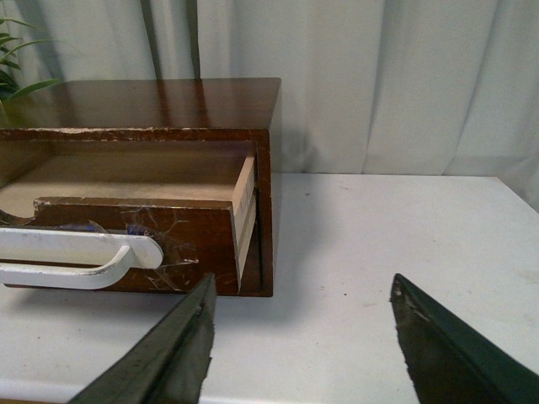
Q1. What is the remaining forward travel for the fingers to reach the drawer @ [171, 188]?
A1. around 0.255 m

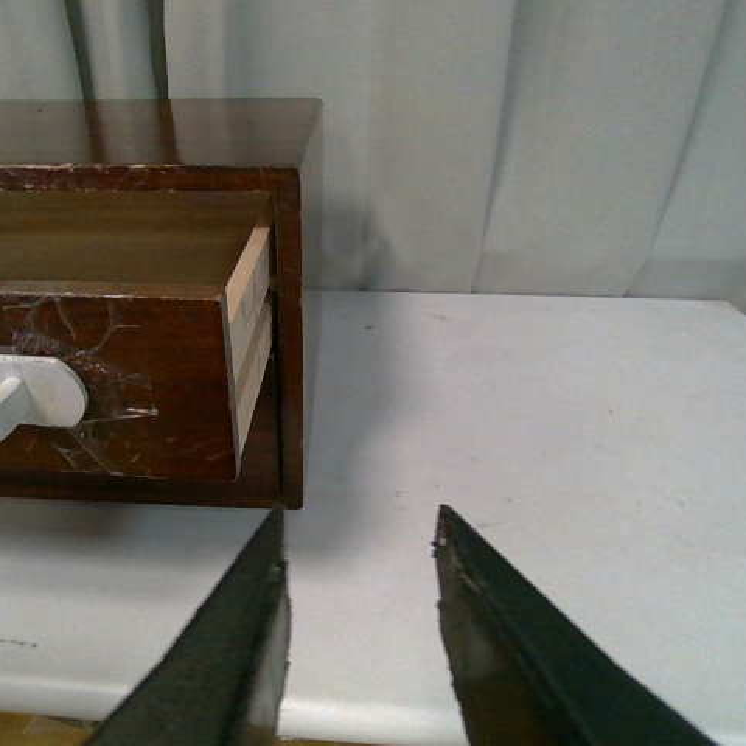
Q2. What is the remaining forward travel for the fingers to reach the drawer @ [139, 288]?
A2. around 0.116 m

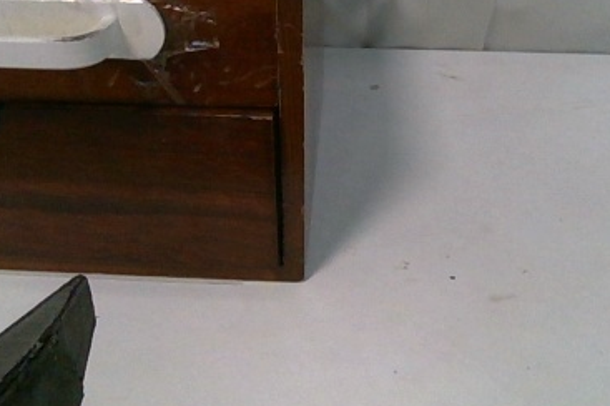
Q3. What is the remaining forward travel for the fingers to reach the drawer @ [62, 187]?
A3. around 0.223 m

